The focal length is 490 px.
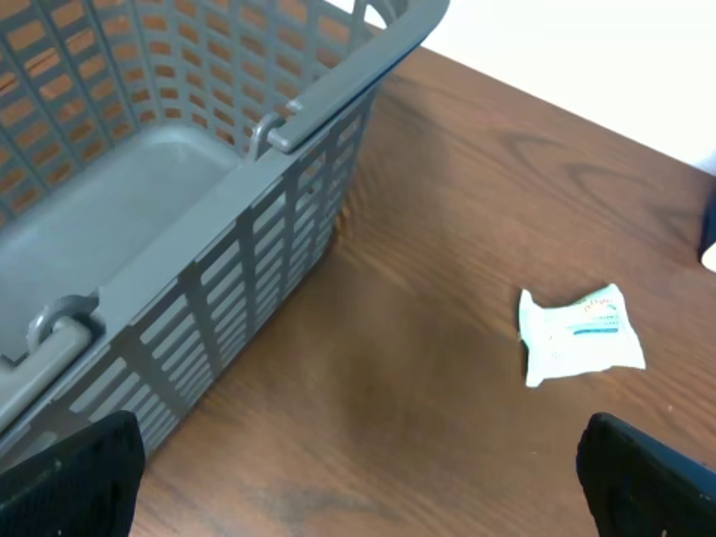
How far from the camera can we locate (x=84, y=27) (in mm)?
388

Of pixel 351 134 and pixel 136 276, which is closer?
pixel 136 276

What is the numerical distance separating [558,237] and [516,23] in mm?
270

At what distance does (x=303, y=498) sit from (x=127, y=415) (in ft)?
1.049

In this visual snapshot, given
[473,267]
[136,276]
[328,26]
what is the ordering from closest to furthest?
[136,276], [328,26], [473,267]

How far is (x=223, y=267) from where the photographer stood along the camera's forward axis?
237 millimetres

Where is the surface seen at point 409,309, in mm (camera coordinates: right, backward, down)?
(49, -464, 39)

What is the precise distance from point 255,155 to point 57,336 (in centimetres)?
9.2

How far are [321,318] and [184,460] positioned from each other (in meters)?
0.163

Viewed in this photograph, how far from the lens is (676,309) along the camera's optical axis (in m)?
0.498

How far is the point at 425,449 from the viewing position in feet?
1.322

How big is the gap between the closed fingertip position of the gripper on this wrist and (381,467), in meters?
0.324

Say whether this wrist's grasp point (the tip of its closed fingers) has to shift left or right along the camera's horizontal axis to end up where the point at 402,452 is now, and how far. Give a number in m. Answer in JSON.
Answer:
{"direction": "right", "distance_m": 0.037}

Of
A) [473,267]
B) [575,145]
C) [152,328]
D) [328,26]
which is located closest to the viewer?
[152,328]

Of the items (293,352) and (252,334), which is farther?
(293,352)

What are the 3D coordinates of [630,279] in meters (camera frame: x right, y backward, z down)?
(0.288, -0.510, 0.012)

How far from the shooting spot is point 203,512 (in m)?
0.363

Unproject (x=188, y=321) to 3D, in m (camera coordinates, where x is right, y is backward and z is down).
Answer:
(-0.084, -0.241, 0.026)

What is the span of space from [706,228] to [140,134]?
24.99 inches

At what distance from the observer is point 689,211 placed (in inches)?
22.33

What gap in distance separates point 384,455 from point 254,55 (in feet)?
1.116

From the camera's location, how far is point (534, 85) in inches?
24.76

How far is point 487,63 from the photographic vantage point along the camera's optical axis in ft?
2.090

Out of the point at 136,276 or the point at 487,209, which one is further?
the point at 487,209

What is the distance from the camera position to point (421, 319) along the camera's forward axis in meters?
0.460

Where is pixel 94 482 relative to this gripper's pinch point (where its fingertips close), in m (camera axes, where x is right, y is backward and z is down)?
(-0.043, 0.016, 0.002)

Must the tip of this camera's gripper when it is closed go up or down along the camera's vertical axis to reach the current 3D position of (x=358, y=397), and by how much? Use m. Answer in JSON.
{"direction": "down", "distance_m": 0.077}
